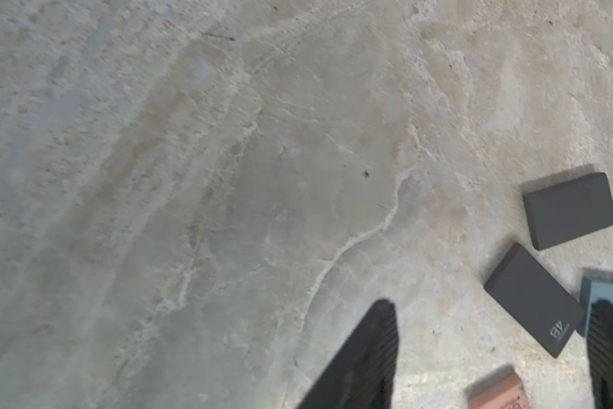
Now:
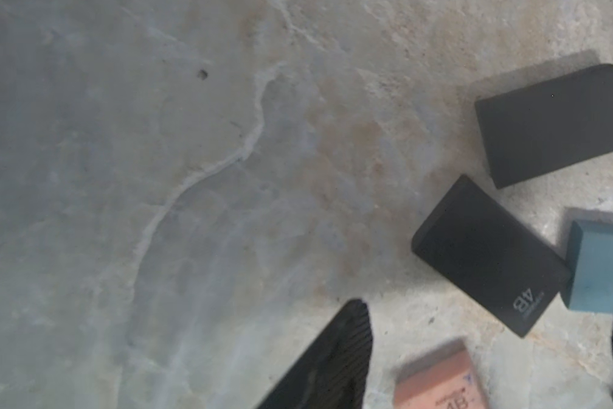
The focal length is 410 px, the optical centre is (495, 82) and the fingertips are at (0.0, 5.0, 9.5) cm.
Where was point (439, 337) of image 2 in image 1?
[498, 363]
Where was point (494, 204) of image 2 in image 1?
[535, 263]
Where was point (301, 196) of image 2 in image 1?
[416, 256]
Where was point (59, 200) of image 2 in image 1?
[268, 256]
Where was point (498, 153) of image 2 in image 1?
[536, 228]
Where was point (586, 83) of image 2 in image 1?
[588, 184]
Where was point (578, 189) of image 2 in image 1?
[584, 254]
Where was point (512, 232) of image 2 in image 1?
[546, 283]
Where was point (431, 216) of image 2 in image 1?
[496, 270]
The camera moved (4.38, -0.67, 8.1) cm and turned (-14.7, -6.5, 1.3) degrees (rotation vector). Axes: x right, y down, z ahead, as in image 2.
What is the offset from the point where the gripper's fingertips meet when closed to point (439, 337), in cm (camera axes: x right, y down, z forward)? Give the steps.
In image 1: (498, 363)
Lens distortion: small
Corrected for the turn = (498, 363) rotated by (14.7, 6.5, -1.3) degrees = (546, 230)
Parallax in x = 546 - 439 = 107 px
Pixels from centre = 546 - 495 = 51 px
Depth = (focal length * move right - pixels from centre * move ahead) / parallax = (410 * 4.38 - 51 * 8.1) / 107 = (1795.8 - 413.1) / 107 = 1382.7 / 107 = 12.9 cm
Right of the camera: about -1.7 cm
Down from the camera: about 7.5 cm
From the fingertips = (right, down, depth) - fingertips = (-1.7, 7.5, 12.9) - (0.0, 5.0, 9.5) = (-1.7, 2.5, 3.4) cm
Is that point where the fingertips would close? no
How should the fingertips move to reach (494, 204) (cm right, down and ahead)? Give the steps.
In image 1: (535, 263)
Lens distortion: small
Corrected for the turn = (535, 263) rotated by (14.7, 6.5, -1.3) degrees = (581, 148)
Parallax in x = 581 - 494 = 87 px
Pixels from centre = 581 - 495 = 86 px
Depth = (focal length * move right - pixels from centre * move ahead) / parallax = (410 * 4.38 - 86 * 8.1) / 87 = (1795.8 - 696.6) / 87 = 1099.2 / 87 = 12.6 cm
Right of the camera: about 0.0 cm
Down from the camera: about 3.5 cm
From the fingertips = (right, down, depth) - fingertips = (0.0, 3.5, 12.6) - (0.0, 5.0, 9.5) = (0.0, -1.5, 3.1) cm
Is that point where the fingertips would close? no
